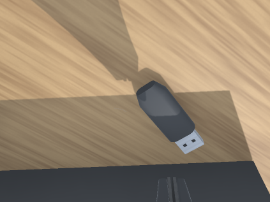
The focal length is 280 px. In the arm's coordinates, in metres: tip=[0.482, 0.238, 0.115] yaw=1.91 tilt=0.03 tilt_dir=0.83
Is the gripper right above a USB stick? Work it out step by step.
USB stick: pixel (168, 116)
Spot straight below the gripper: (164, 134)
Offset right in the image ≈ 0.001 m
Offset up in the image ≈ 0.012 m
Image right, in the arm's axes = (cos(yaw), sin(yaw)) = (cos(1.91), sin(1.91)) = (-0.333, 0.943)
Image up, in the arm's axes = (-sin(yaw), cos(yaw)) = (-0.943, -0.333)
Move = offset right × image right + offset up × image up = 0.001 × (-0.333, 0.943) + 0.012 × (-0.943, -0.333) = (-0.012, -0.003) m
Target = tip + move = (0.482, 0.238) + (-0.012, -0.003) = (0.470, 0.235) m
Distance to move = √((-0.012)² + (-0.003)²) = 0.012 m
Lined up (within 0.02 m)? 0.012 < 0.02, so yes
